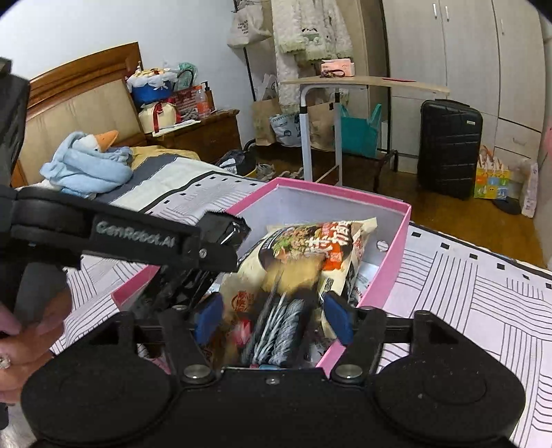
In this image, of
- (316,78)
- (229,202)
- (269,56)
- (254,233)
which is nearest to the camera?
(254,233)

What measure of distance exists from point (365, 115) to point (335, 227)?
1.549m

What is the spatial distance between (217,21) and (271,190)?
162.9 centimetres

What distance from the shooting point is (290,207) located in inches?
15.70

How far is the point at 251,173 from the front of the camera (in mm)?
1178

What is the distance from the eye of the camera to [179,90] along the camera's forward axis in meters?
1.170

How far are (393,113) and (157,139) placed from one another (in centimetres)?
131.6

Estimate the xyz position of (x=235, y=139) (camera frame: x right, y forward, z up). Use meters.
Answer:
(-0.194, 1.268, 0.526)

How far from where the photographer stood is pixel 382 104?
1260 mm

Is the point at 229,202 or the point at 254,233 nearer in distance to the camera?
the point at 254,233

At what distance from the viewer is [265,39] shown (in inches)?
50.92

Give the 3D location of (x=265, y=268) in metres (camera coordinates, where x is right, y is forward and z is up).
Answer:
(-0.006, 0.250, -0.029)

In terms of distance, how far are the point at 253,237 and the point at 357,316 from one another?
29.0cm

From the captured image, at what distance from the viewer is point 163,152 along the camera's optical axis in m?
0.970

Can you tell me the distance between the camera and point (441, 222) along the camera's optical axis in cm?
106.8

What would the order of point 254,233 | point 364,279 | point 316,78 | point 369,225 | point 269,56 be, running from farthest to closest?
point 269,56 → point 316,78 → point 254,233 → point 364,279 → point 369,225

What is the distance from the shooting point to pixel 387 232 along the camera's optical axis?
1.014 feet

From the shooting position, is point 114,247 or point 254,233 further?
point 254,233

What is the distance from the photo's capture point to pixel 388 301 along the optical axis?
298 mm

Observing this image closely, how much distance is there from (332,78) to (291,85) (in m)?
0.430

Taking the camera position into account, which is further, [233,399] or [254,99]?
[254,99]

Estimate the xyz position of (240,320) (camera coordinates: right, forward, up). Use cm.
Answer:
(-2.7, 21.2, -6.9)

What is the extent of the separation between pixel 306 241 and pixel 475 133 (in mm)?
1311
